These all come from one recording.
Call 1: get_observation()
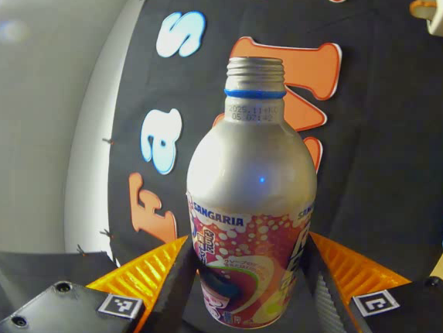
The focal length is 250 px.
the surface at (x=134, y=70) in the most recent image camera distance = 35.9 inches
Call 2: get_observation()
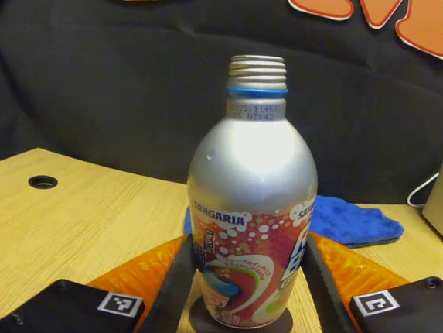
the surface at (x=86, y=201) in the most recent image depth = 13.2 inches
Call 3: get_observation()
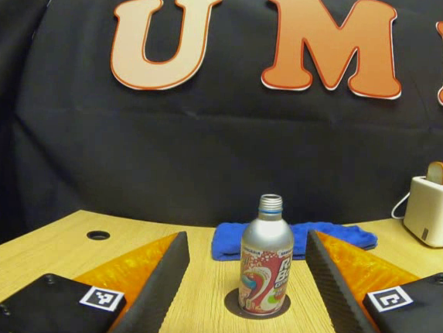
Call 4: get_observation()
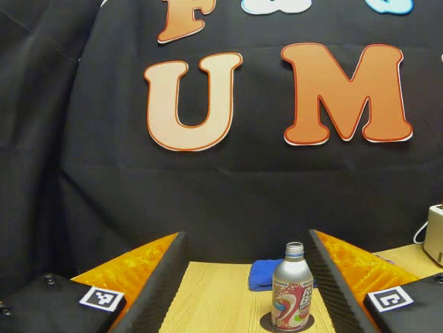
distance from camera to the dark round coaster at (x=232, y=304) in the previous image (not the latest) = 11.8 inches
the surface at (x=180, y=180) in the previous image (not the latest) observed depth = 21.8 inches
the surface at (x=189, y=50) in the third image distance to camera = 19.2 inches
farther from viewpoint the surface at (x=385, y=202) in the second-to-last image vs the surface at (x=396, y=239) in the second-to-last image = the surface at (x=385, y=202) in the second-to-last image
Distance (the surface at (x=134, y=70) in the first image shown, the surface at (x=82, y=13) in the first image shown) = 43.5 inches
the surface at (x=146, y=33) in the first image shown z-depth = 33.6 inches
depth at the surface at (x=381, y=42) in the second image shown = 11.4 inches
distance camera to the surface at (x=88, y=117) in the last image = 29.5 inches
